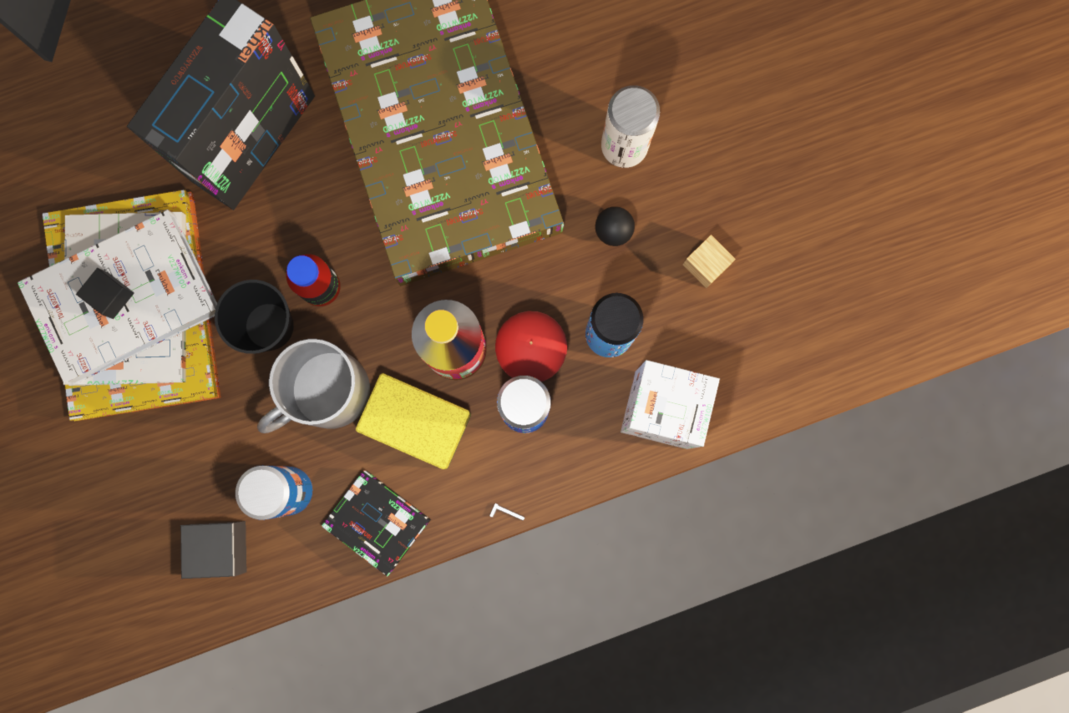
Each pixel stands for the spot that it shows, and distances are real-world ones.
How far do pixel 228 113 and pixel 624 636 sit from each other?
1.295 m

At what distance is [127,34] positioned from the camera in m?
1.358

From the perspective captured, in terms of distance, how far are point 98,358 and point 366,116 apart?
0.383 metres

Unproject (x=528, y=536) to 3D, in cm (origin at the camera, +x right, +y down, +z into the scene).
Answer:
(-1.1, 32.9, 217.9)

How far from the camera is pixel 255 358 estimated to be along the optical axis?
4.336 feet

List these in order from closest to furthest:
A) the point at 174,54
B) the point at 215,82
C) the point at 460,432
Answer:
the point at 215,82 → the point at 460,432 → the point at 174,54

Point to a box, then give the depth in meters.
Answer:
(670, 405), 1.186 meters

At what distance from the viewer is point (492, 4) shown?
1362mm

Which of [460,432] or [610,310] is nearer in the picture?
[610,310]

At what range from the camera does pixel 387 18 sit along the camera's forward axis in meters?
1.304

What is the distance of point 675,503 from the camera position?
2.185m

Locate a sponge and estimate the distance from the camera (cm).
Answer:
[413, 422], 127.4 cm

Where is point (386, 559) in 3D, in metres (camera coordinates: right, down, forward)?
(-0.159, 0.218, 1.277)

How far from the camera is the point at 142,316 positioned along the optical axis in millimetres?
1260

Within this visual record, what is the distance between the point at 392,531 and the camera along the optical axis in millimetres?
1280

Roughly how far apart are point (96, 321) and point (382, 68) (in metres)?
0.408

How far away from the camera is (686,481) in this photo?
2.189 meters

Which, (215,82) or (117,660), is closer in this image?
(215,82)

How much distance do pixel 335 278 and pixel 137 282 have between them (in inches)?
8.15
